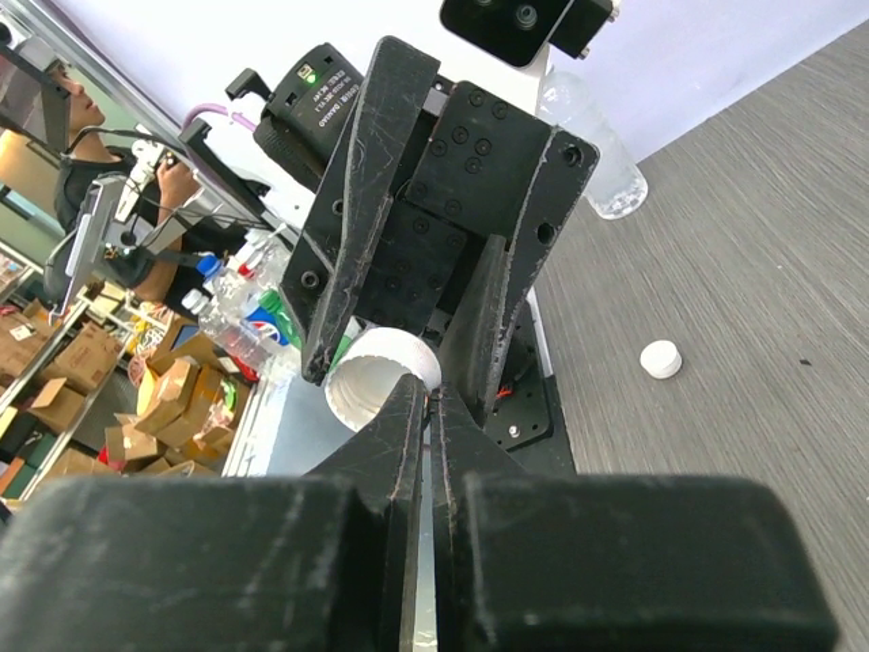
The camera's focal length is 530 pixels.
Were the wrist camera rolled upside down about its lens axis, would the bottle at (236, 340) show up to the right or left of the small round white plastic cap at (659, 359)?
Answer: Right.
In which direction, leftward or rightward from the camera, would a sideways sweep of the small round white plastic cap at (659, 359) bring it into contact with the bottle at (236, 340)?
Answer: Leftward.
To centre the blue-topped round plastic cap at (209, 265) in the next shot, should the wrist yaw right or left?
Answer: Left.
